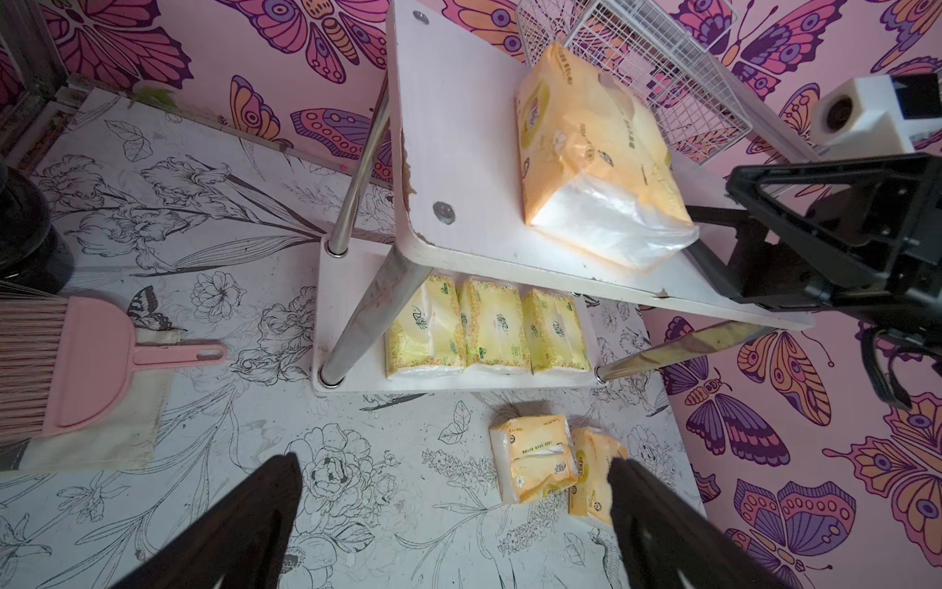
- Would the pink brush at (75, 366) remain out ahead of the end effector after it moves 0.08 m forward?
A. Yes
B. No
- A
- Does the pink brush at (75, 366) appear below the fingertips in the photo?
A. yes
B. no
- B
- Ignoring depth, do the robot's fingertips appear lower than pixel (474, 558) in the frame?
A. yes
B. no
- B
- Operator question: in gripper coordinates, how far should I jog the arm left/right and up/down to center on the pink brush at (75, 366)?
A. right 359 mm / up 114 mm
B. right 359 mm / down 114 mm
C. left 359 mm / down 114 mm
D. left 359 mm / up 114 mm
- C
